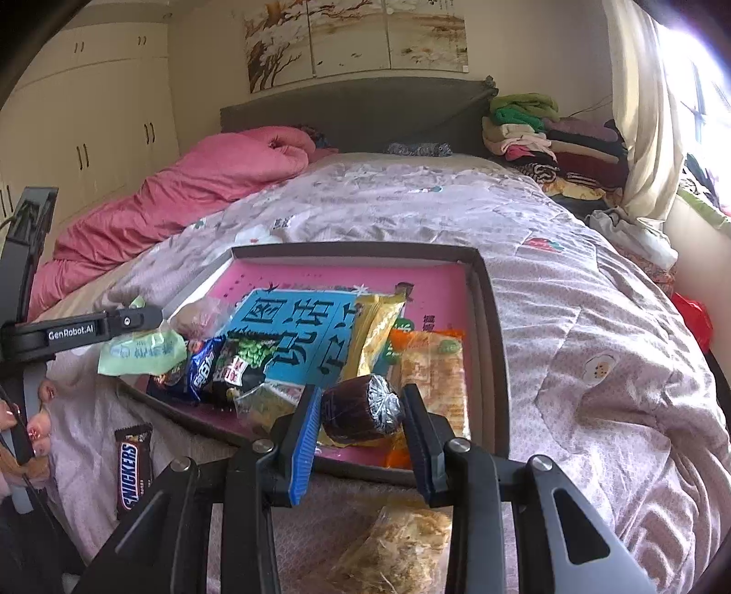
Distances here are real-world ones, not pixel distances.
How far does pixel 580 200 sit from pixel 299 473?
68.43 inches

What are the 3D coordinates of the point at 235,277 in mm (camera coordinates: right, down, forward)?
(-156, -52, 319)

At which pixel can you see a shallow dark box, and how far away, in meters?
(495, 347), 0.170 meters

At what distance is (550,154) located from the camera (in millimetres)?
1091

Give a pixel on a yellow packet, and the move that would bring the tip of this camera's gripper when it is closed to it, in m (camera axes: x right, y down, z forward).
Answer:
[376,328], offset (0.008, -0.031, 0.052)

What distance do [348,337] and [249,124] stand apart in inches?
95.23

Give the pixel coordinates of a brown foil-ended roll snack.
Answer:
(361, 409)

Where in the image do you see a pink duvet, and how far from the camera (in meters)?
(183, 202), 0.602 meters

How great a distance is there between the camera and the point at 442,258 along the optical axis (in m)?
0.277

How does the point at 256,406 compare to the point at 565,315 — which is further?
the point at 565,315

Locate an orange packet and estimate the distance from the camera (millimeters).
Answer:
(434, 378), 154 millimeters

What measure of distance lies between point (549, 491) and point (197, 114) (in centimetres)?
312.7

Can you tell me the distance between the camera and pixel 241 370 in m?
0.176

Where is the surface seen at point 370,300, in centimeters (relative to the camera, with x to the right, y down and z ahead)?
(0.6, -1.4, 20.4)

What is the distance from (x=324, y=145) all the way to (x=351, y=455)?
2.062 metres

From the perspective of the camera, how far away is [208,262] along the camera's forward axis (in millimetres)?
358

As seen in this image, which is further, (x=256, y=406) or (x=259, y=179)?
(x=259, y=179)

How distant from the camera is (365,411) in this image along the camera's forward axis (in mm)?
104

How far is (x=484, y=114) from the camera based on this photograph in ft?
4.658

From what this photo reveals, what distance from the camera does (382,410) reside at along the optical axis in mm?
106

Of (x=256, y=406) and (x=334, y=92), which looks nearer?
(x=256, y=406)

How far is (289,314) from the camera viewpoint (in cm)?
25.5
